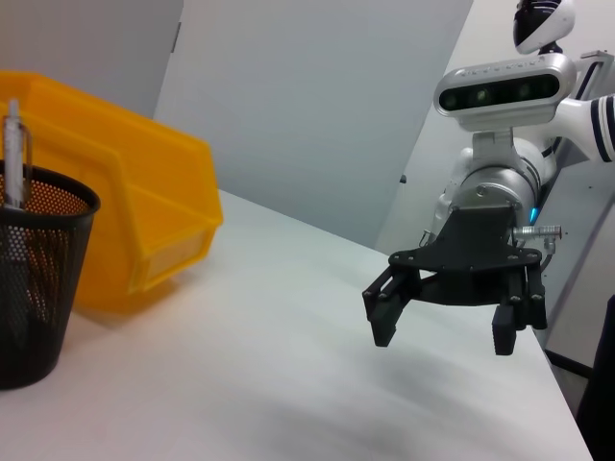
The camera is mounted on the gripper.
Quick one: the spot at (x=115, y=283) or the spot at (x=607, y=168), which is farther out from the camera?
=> The spot at (x=607, y=168)
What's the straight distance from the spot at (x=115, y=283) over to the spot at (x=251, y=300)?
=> Approx. 15.4 centimetres
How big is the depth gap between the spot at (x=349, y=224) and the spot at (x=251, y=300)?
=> Approx. 41.5 centimetres
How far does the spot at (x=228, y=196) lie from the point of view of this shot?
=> Approx. 83.4 centimetres
